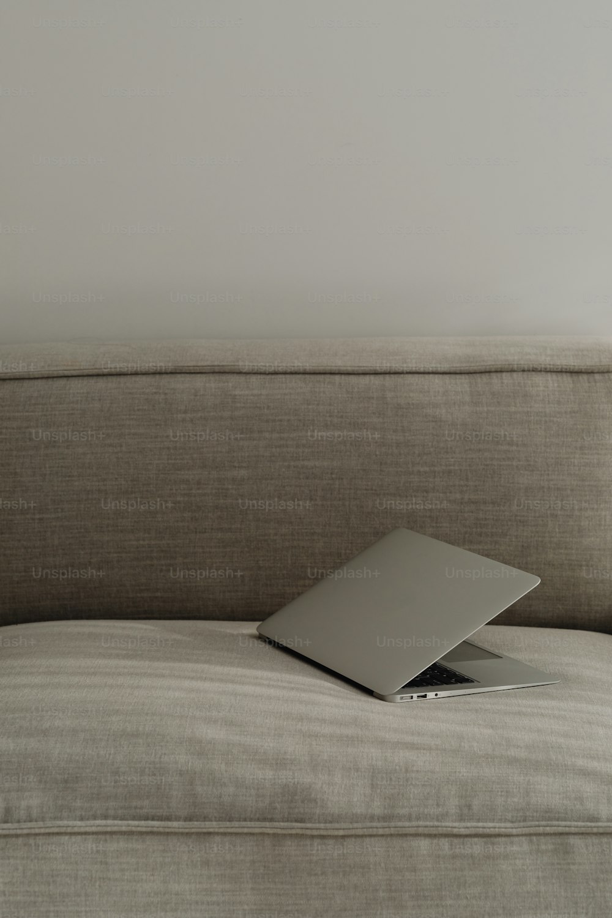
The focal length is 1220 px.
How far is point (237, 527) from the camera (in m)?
1.654
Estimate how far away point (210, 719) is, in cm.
123.4
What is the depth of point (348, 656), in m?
1.423
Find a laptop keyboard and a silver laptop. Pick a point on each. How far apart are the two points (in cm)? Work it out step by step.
Laptop keyboard: at (437, 677), depth ≈ 140.6 cm
Silver laptop: at (408, 620), depth ≈ 144.8 cm
Gap in the image plane ≈ 6.7 cm
Depth gap = 144.8 − 140.6 = 4.2 cm
Distance = √(gap in the image plane² + depth gap²) = √(6.7² + 4.2²) = 7.9 cm
